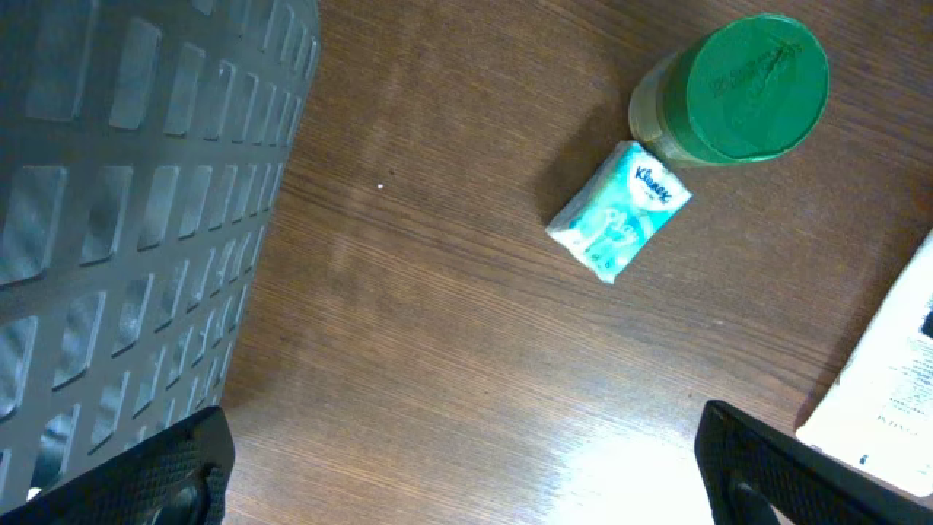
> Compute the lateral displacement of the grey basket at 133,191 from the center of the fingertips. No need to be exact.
left: 4 inches
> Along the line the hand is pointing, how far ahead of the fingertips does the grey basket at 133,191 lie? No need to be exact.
2 inches
